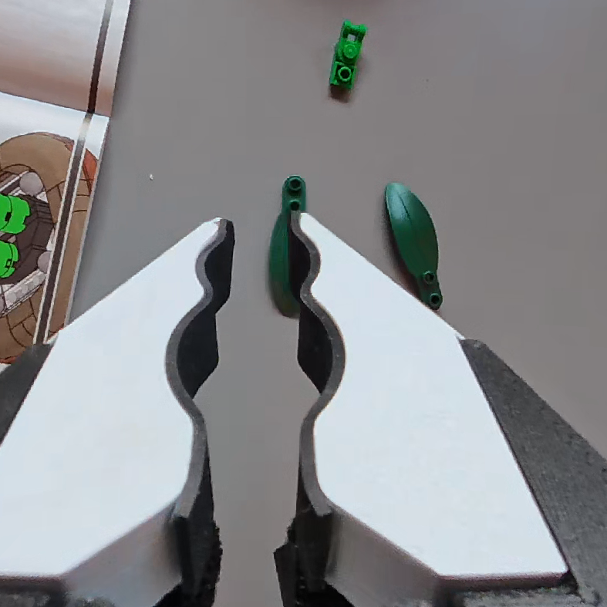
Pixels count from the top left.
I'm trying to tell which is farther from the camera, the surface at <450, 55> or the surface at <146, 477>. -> The surface at <450, 55>
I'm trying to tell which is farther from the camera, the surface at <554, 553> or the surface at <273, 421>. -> The surface at <273, 421>
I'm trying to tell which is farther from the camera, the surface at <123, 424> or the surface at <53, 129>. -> The surface at <53, 129>
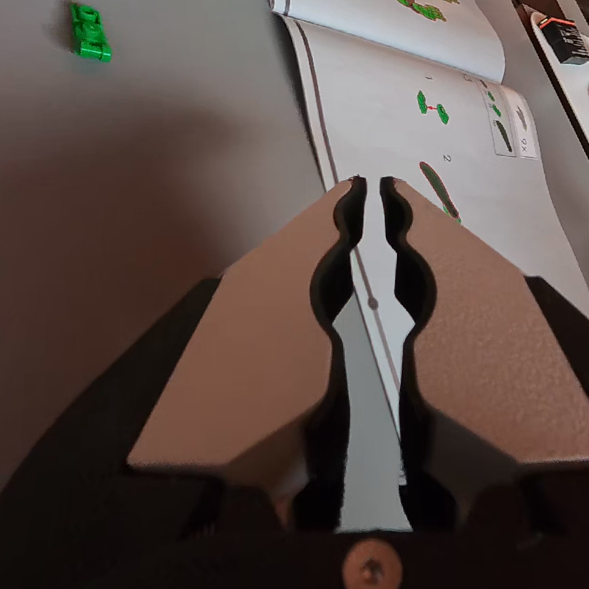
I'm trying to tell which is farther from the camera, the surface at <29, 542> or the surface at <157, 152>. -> The surface at <157, 152>
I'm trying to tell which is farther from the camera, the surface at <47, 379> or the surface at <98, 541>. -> The surface at <47, 379>
